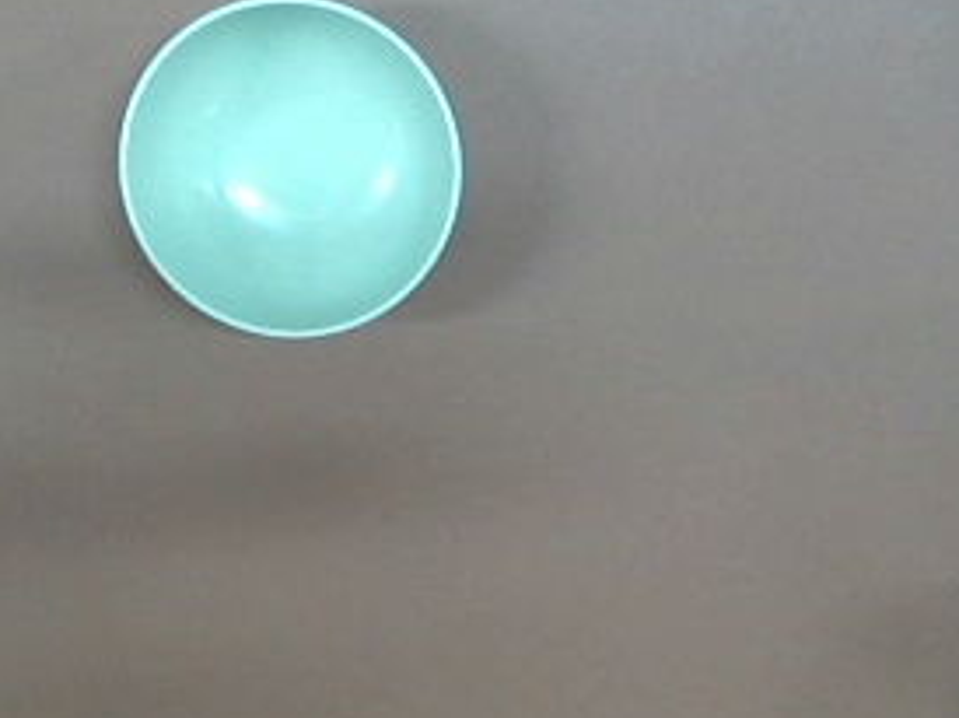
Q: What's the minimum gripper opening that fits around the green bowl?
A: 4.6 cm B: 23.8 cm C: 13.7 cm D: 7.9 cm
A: C
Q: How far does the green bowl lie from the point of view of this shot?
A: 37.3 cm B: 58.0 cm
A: B
